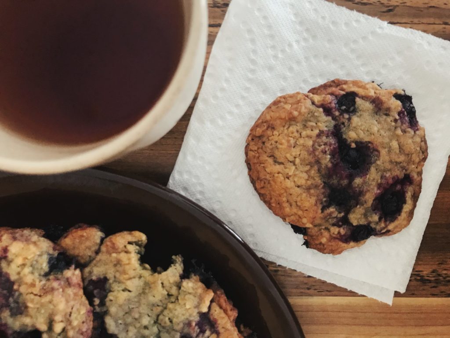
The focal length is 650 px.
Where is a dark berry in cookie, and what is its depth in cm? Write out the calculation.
Pixel: (392, 200)
Opposite edges: (380, 218), (408, 174)
Apparent size = sqrt((408 - 380)^2 + (218 - 174)^2) = 52 px
Physical size: about 2.0 cm
Distance from the camera = focal length * physical size / apparent size = 650 * 2.0 / 52 = 25.0 cm
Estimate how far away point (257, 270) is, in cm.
24.8
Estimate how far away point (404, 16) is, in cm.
26.7
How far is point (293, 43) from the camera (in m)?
0.261
